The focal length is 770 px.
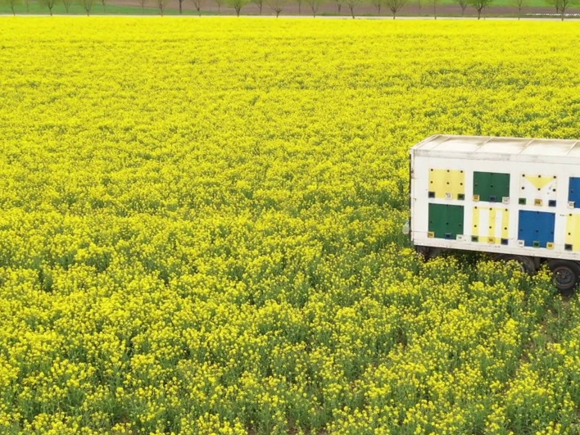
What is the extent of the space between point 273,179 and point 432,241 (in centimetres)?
781

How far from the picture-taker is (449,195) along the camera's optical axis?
13.9 metres

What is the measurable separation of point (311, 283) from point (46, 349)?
499 cm

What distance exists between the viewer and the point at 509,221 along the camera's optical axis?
13.5m

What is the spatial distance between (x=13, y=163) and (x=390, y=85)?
19571mm

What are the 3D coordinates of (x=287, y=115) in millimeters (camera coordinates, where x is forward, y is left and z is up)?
(30769, 76, 4057)

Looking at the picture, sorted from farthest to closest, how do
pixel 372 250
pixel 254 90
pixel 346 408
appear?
1. pixel 254 90
2. pixel 372 250
3. pixel 346 408

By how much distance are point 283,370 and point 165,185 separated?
10789mm

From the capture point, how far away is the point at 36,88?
3850 cm

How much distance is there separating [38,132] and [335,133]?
11.1m

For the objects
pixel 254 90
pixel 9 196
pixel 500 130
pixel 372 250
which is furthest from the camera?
pixel 254 90

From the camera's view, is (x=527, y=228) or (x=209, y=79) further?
(x=209, y=79)

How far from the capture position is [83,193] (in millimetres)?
20407

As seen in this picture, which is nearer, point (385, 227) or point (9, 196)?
point (385, 227)

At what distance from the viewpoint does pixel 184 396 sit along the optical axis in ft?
34.1

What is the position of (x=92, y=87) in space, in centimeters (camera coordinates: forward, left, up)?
(3841, 980, 645)

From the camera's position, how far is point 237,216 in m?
18.1

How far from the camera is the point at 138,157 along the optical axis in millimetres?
24635

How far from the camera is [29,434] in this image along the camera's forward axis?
9.46 m

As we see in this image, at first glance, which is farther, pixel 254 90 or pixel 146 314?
pixel 254 90

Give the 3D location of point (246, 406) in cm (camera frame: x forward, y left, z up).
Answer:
(1017, 58, -251)

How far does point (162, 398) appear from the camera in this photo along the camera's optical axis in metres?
10.3

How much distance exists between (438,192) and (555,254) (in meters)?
2.31
